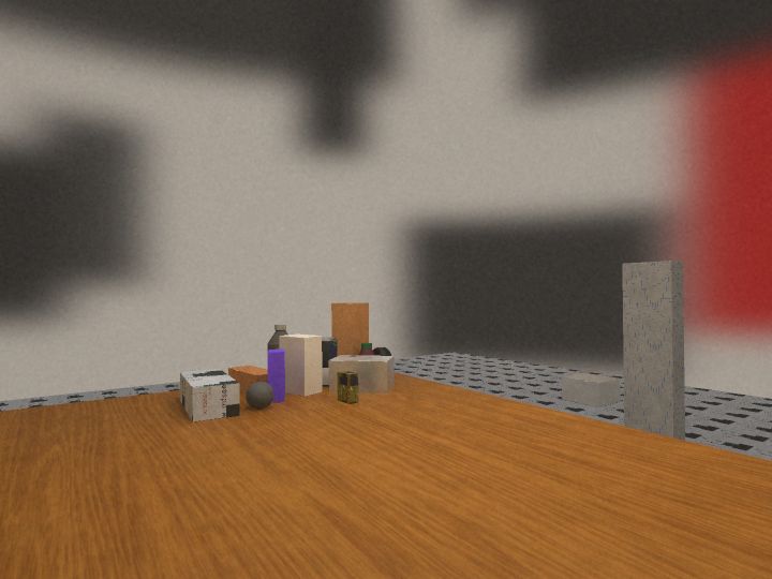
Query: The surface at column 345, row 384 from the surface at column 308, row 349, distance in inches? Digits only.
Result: 5
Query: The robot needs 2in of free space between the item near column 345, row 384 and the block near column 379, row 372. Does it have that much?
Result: Yes.
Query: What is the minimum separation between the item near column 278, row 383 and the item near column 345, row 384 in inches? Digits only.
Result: 5
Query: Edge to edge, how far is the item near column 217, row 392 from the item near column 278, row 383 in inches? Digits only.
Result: 3
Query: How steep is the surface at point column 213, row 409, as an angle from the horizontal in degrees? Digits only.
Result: 90
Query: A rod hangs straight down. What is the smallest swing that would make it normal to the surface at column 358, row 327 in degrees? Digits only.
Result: 90
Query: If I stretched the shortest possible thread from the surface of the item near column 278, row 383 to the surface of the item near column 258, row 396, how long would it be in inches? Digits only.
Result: 1
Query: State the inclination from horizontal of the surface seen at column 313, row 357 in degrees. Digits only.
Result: 90
